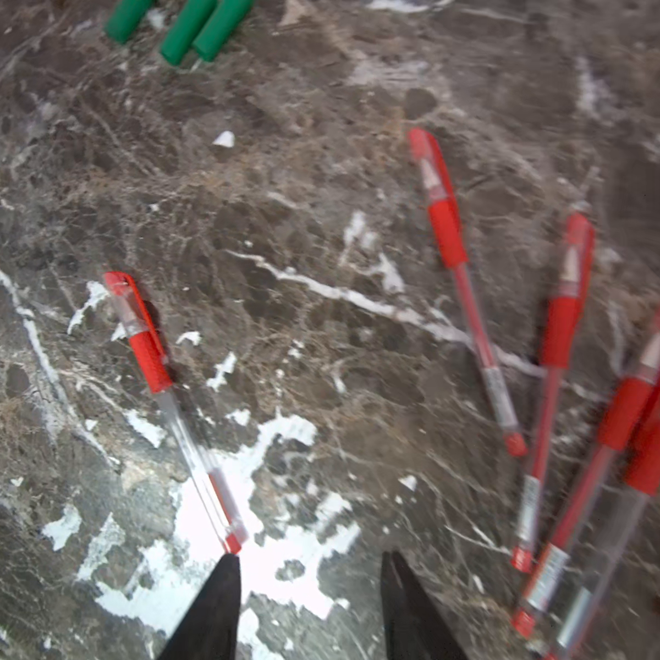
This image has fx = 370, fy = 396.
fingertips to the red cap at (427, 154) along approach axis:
135 mm.
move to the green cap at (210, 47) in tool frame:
49 mm left / 125 mm up / 180 mm forward.
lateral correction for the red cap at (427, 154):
Right.
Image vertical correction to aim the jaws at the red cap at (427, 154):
Up.
